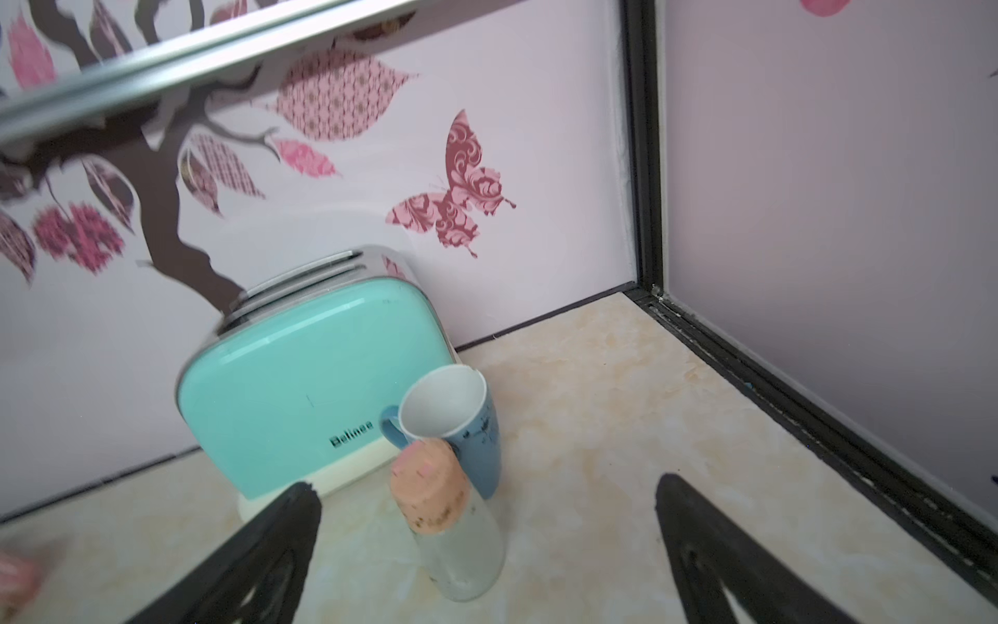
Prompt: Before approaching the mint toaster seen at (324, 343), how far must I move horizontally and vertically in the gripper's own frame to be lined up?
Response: Go 15.9 cm to the left and 9.6 cm down.

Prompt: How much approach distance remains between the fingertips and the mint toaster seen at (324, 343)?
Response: Close to 21.9 cm.

